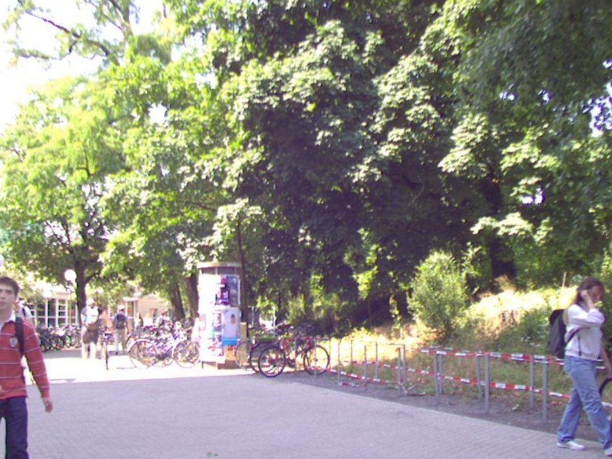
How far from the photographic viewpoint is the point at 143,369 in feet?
60.5

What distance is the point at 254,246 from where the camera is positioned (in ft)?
79.1

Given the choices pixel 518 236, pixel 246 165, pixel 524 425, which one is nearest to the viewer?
pixel 524 425

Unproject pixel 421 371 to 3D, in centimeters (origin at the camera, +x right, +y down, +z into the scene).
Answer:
(221, 267, 1398)

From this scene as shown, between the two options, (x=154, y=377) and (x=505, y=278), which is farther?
(x=505, y=278)

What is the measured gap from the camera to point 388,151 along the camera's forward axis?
17.5 metres

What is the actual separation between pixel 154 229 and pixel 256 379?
10662 mm

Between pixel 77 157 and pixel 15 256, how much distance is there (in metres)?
21.9

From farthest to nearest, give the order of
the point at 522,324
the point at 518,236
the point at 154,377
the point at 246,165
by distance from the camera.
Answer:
the point at 246,165, the point at 518,236, the point at 154,377, the point at 522,324

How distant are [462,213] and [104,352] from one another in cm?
1017

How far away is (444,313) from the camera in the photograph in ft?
49.5

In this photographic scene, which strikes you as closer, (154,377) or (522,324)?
(522,324)

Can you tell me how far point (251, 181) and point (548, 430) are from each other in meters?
12.4

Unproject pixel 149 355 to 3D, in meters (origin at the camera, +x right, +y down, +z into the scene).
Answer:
(-3.91, 3.06, 17.81)

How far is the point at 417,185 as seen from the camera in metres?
20.1

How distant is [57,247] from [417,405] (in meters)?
39.5

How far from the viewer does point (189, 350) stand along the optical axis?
1775cm

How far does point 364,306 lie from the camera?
2311 centimetres

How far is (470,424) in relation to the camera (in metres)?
8.78

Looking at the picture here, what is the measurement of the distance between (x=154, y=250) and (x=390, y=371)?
29.3ft

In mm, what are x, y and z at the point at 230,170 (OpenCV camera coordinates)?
(-2076, -1559, 19964)

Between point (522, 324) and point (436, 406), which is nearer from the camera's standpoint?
point (436, 406)

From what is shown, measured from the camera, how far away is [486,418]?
940 cm
